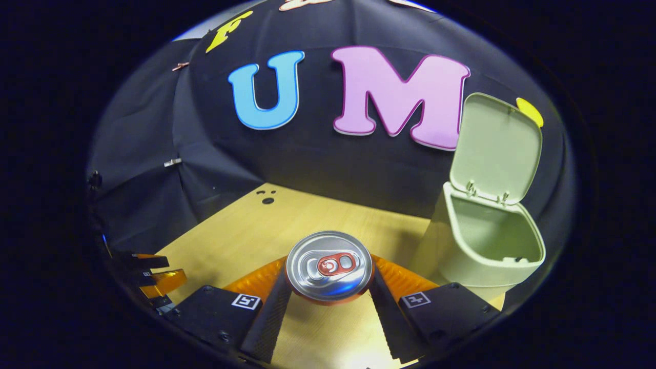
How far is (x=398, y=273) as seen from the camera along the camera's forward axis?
0.099 meters

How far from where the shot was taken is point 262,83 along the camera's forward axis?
39.3cm

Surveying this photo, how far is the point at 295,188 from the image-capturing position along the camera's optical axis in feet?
2.437

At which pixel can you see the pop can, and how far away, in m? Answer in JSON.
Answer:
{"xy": [329, 272], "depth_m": 0.092}

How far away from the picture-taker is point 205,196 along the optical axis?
2.359 feet

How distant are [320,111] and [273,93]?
17.2cm

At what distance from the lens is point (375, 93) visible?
1.095 ft

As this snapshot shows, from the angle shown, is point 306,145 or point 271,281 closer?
point 271,281

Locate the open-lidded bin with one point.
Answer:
(484, 246)

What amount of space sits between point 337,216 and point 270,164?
1.230 ft

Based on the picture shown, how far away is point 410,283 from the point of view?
8.2cm

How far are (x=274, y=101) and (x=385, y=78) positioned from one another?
1.096ft

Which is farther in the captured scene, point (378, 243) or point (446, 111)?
point (378, 243)

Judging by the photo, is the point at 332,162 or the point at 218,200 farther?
the point at 218,200

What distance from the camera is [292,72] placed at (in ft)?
1.150

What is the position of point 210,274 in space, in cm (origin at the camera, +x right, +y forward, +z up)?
(-35.5, 34.0, -29.1)

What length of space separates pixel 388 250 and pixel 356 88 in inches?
20.15

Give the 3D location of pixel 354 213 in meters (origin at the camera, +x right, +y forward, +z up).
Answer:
(0.100, 0.611, -0.100)

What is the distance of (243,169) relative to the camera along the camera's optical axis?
2.518 ft
